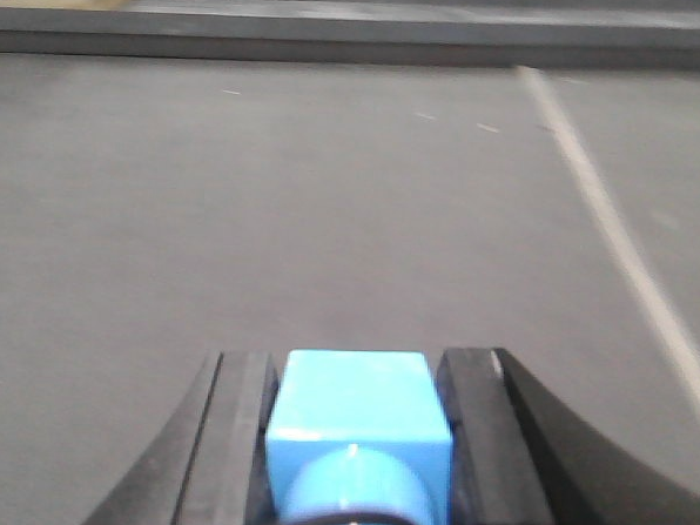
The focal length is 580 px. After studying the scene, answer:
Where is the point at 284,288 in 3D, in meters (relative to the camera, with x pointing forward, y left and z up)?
(0.604, 0.067, -0.027)

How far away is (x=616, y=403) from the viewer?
507mm

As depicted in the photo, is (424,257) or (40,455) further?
(424,257)

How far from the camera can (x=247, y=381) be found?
0.332 ft

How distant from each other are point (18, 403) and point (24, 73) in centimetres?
65.9

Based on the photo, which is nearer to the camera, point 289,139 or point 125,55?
point 289,139

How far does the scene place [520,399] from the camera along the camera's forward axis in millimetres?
94

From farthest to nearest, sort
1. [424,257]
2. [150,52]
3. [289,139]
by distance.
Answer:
[150,52] > [289,139] > [424,257]

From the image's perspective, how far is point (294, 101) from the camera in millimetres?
901

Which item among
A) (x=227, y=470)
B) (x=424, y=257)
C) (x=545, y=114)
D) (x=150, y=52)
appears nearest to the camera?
(x=227, y=470)

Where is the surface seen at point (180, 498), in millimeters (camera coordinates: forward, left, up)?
(77, 22, -30)

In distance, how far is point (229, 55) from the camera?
100.0 centimetres

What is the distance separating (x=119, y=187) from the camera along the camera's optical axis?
0.724 m

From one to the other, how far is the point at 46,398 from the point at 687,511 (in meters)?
0.531

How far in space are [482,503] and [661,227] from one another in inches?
28.38

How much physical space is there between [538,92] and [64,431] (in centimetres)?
83.2

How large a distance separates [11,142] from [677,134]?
95.0 centimetres

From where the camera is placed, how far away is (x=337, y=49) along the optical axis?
0.991 metres

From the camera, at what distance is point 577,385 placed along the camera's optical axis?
52.2cm

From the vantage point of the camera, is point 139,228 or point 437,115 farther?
point 437,115

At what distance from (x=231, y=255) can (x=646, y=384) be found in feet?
1.392

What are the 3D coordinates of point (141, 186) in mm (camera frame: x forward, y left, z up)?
(726, 260, 96)

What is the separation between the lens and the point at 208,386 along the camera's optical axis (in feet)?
0.332
